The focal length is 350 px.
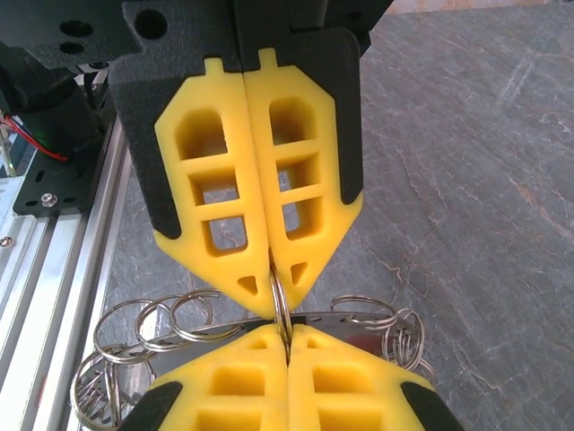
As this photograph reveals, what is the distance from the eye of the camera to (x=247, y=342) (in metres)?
0.081

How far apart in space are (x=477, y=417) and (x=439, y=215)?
16.5 centimetres

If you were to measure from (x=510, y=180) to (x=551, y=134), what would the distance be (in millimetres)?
99

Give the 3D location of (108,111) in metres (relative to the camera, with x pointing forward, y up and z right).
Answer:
(0.410, 0.119, -0.215)

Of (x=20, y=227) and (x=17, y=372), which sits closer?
(x=17, y=372)

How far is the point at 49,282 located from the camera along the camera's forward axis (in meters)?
0.293

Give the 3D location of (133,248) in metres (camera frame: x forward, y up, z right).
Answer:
(0.310, -0.032, -0.140)

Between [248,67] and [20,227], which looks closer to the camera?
[248,67]

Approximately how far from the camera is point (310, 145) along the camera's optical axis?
8.4 cm

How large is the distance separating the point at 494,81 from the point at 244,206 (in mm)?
491

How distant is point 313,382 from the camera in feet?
0.212

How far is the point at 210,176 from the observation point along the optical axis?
0.084 meters

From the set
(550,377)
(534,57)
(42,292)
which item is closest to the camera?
(550,377)

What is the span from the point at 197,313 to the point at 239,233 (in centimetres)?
7.8

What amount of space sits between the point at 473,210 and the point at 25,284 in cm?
40.3

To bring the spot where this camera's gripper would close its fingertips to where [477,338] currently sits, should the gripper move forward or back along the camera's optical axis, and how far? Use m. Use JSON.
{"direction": "forward", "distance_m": 0.168}

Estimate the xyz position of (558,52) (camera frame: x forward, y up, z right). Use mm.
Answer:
(491, 226, 378)

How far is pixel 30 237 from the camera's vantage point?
318 mm

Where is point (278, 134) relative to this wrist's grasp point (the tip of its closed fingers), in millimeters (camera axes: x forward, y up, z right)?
(1, 56, -4)

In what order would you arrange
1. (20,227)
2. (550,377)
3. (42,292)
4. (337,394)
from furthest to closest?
(20,227), (42,292), (550,377), (337,394)

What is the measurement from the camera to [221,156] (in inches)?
3.12

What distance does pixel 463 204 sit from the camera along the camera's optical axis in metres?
0.335

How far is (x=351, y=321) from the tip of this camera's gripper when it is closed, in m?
0.036

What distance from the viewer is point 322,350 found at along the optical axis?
76 mm

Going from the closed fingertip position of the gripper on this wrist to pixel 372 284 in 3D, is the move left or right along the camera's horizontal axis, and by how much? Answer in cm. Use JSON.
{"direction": "right", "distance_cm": 6.7}

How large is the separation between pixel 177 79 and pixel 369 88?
0.412 m

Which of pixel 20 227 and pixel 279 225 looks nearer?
pixel 279 225
